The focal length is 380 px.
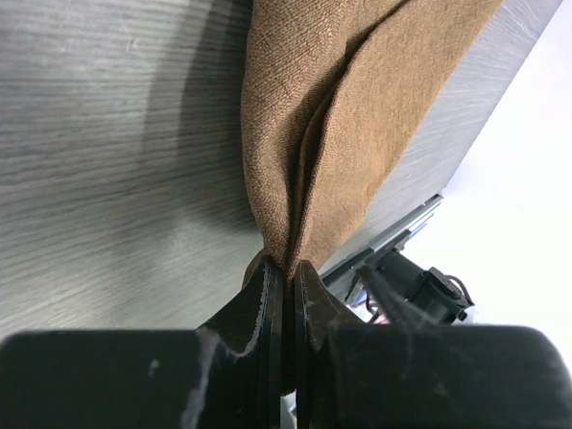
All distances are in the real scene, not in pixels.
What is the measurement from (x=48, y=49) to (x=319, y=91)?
0.329 ft

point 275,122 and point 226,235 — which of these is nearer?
point 275,122

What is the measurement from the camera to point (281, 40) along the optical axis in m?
0.130

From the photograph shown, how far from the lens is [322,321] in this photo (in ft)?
0.261

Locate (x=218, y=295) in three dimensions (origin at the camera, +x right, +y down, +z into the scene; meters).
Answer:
(-0.042, 0.050, 0.234)

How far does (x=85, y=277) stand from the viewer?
13.9 centimetres

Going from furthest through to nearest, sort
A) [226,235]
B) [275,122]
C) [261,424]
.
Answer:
[226,235] > [275,122] > [261,424]

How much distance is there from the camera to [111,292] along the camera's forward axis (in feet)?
0.508

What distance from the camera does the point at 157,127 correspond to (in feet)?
0.410

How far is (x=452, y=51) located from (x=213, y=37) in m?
0.210

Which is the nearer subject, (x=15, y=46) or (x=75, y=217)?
(x=15, y=46)

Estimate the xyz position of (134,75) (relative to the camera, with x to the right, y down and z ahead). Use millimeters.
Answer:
(-43, -40, 108)

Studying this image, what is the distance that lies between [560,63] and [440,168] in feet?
0.969

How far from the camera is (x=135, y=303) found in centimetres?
17.2

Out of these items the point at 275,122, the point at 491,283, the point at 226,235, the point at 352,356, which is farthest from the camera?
the point at 491,283

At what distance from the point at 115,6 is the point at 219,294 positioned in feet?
0.570

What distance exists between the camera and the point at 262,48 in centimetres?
13.1

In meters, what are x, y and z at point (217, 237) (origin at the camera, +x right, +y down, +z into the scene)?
(-0.035, 0.012, 0.194)

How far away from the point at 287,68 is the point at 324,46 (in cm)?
1.8

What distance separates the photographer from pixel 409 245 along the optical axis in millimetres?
876

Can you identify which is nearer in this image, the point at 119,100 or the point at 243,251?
the point at 119,100

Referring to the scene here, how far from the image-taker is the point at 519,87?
2.207 ft

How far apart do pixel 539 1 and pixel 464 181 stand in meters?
0.374
